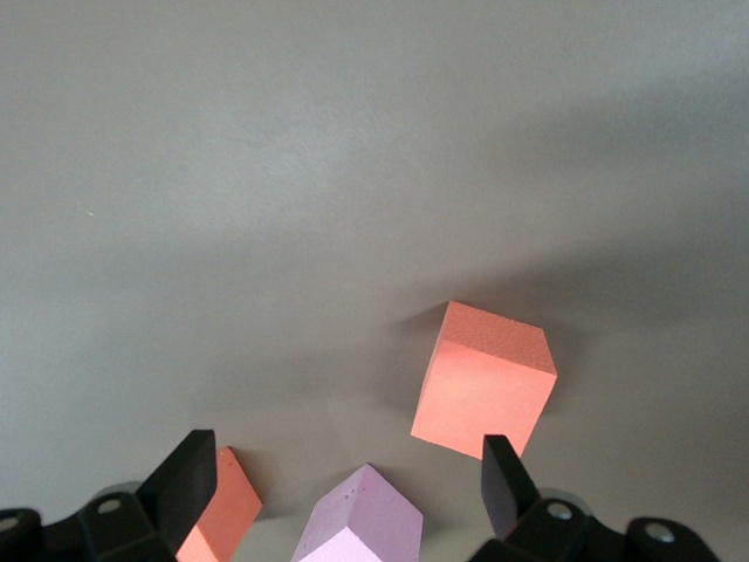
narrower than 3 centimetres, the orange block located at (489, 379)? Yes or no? No
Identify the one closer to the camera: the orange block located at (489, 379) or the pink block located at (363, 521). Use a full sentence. Of the two, the orange block located at (489, 379) and the pink block located at (363, 521), the one nearest the camera is the orange block.
